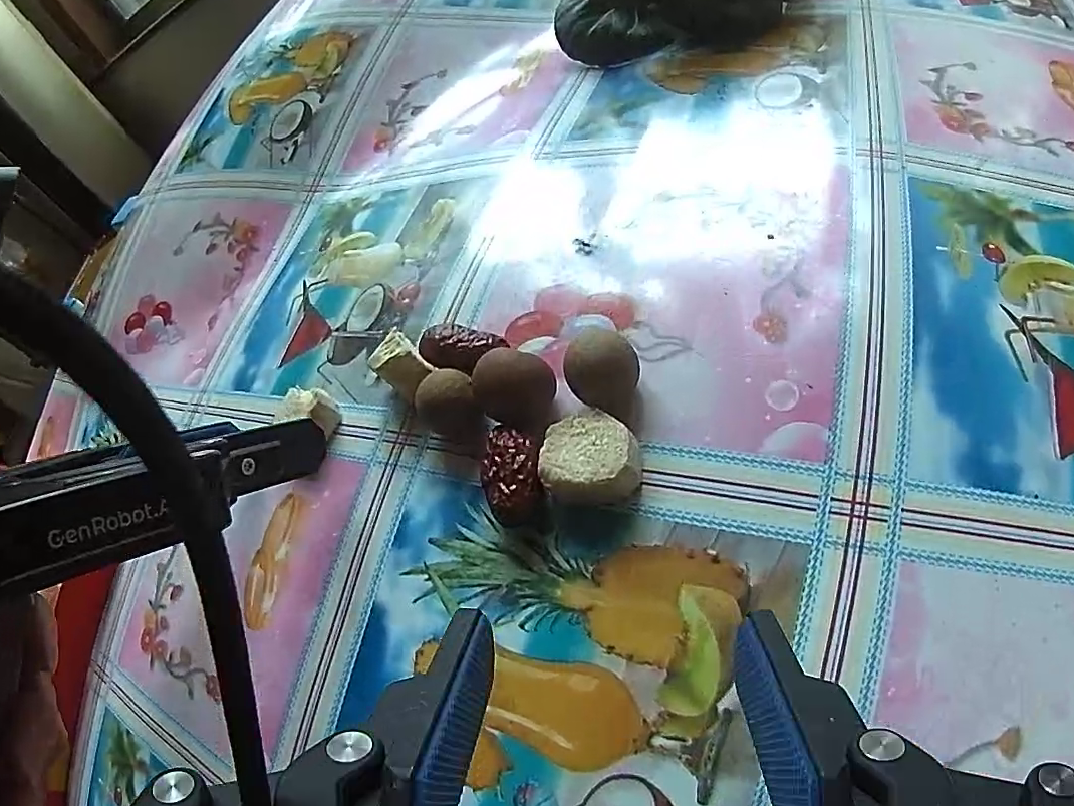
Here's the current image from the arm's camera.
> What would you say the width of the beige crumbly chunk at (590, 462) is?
2.8 cm
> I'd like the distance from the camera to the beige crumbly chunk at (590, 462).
16.8 cm
